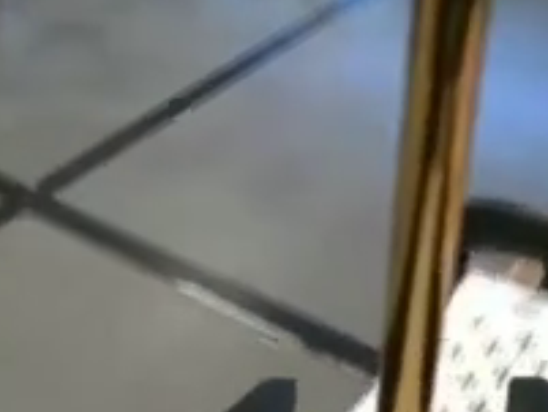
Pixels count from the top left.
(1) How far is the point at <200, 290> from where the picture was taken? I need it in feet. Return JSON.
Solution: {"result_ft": 6.0}
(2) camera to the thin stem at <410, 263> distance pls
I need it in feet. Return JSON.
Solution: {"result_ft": 0.3}
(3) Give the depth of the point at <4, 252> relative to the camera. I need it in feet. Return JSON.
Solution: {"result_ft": 6.4}
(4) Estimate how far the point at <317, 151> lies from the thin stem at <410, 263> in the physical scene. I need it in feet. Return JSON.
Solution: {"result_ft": 7.2}
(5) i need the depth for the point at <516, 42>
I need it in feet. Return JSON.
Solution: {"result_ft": 9.1}
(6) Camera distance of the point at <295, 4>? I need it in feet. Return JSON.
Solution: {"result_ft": 10.0}
